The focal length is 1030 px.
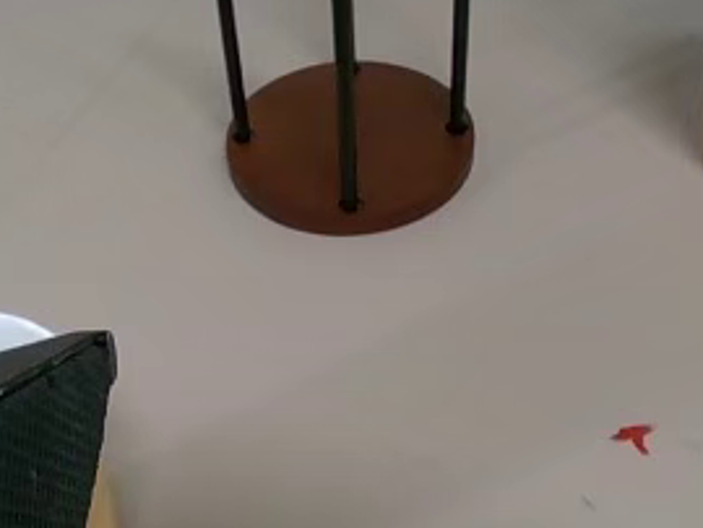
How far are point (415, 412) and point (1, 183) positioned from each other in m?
0.210

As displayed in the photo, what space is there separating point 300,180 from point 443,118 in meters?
0.069

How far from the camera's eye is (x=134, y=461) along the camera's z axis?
335mm

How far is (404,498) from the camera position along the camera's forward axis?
0.320 m

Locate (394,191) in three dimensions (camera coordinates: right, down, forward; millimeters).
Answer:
(17, -28, 404)

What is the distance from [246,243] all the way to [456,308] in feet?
0.285

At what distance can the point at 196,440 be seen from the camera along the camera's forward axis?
340 mm

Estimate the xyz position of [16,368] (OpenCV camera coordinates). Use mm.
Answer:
(-28, 9, 86)

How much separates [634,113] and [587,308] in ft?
0.369

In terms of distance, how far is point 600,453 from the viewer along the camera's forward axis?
32.6 centimetres

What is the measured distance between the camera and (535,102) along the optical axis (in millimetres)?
449

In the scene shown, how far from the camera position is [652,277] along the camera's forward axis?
377mm

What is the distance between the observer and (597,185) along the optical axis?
0.411 metres

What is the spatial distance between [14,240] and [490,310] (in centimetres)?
19.0

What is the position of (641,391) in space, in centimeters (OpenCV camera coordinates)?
(9.7, 4.3, 34.2)

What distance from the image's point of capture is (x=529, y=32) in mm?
482

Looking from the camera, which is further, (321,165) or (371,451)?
(321,165)

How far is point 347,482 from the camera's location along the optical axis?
32.5cm

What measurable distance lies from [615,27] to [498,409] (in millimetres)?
224
